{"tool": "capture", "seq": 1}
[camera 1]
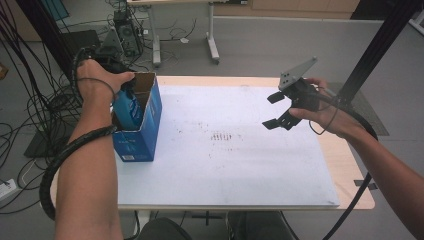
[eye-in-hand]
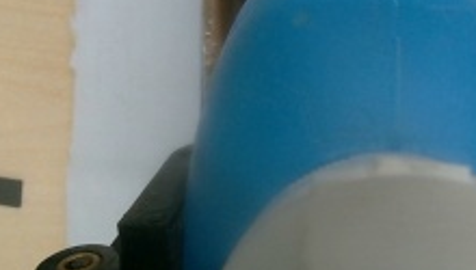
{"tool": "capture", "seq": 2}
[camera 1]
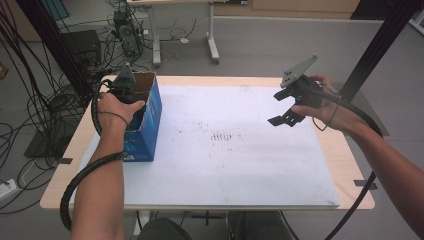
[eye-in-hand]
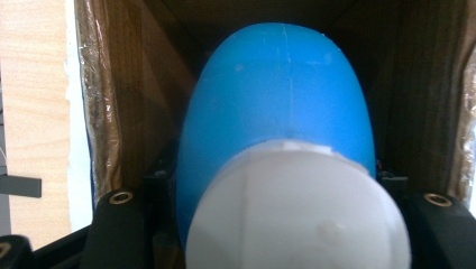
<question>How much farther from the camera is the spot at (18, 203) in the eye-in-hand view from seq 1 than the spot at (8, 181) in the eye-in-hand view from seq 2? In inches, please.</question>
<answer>4.4</answer>
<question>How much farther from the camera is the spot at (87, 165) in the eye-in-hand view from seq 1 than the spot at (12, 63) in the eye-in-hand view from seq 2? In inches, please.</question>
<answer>3.8</answer>
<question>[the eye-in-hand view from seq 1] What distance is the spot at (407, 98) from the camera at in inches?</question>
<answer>2.8</answer>
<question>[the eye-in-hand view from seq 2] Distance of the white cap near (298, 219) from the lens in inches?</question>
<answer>2.0</answer>
